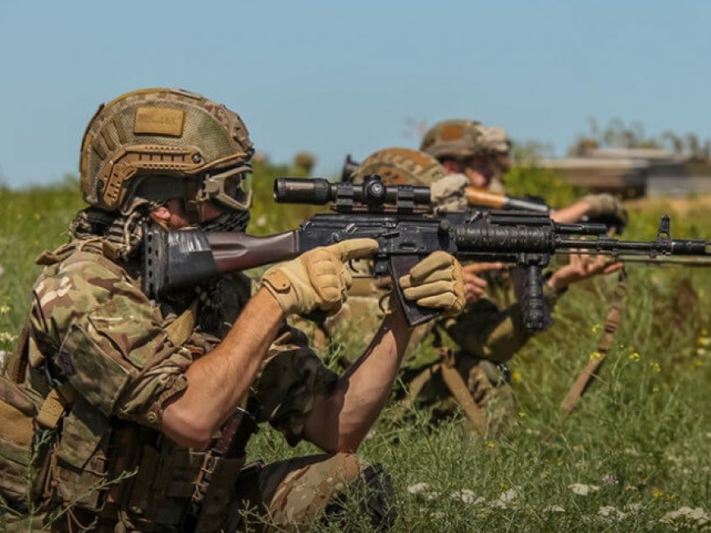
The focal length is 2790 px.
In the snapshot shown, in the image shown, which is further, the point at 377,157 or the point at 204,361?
the point at 377,157

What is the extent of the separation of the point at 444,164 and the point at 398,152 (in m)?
2.19

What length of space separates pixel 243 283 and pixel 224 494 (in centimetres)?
79

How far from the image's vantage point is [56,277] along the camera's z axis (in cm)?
824

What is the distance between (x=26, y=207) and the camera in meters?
21.9

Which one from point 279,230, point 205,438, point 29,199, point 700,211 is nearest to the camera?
point 205,438

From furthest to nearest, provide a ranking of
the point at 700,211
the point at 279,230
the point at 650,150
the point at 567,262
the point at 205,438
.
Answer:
the point at 650,150 → the point at 700,211 → the point at 279,230 → the point at 567,262 → the point at 205,438

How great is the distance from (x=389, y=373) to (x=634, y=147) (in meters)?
37.5

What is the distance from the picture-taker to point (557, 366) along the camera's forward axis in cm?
1460

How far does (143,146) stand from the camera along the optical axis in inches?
336

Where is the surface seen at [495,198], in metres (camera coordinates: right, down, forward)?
(0.76, -0.37, 15.23)

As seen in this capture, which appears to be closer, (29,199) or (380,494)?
(380,494)

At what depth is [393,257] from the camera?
9056 mm

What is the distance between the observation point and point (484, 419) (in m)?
13.0

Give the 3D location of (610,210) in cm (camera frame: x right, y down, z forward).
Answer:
(153, -34, 1670)

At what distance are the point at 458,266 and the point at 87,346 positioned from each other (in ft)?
4.77

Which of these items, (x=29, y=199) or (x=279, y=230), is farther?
(x=29, y=199)

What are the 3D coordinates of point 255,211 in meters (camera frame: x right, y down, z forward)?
(-0.81, -0.45, 22.59)

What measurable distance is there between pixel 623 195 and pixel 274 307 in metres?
23.4

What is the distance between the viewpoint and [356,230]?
902cm

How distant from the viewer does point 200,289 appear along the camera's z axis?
8844 mm

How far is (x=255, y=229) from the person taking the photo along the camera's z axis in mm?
19806

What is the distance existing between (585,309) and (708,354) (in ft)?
3.04
